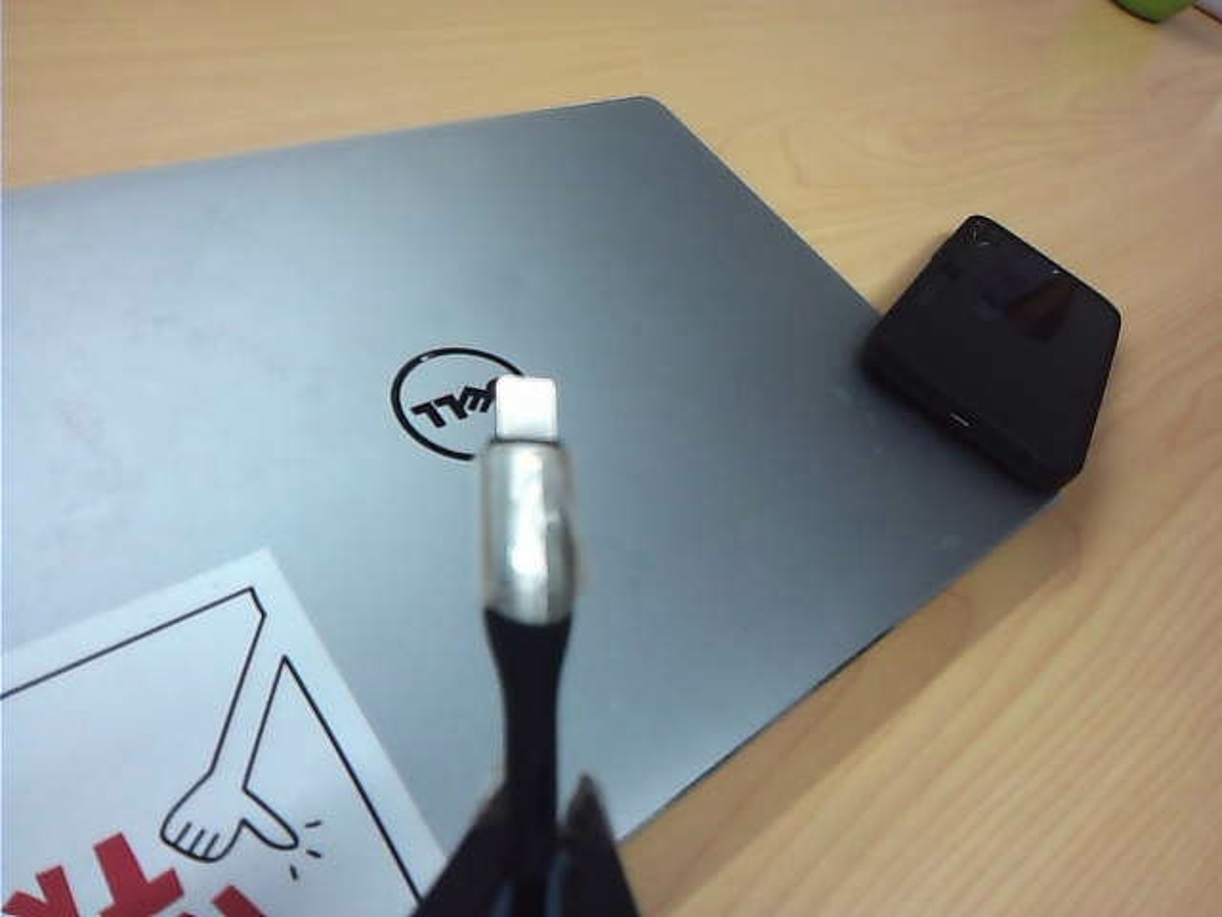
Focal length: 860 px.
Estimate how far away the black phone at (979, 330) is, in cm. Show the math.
Physical size ≈ 7.8 cm
Endpoints: (913, 283), (1097, 413)
Size in pixels = sqrt((1097 - 913)^2 + (413 - 283)^2) = 225 px
Depth = focal length * physical size / size in pixels = 860 * 7.8 / 225 = 29.8 cm
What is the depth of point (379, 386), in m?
0.231
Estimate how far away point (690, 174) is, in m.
0.339
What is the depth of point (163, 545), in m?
0.188
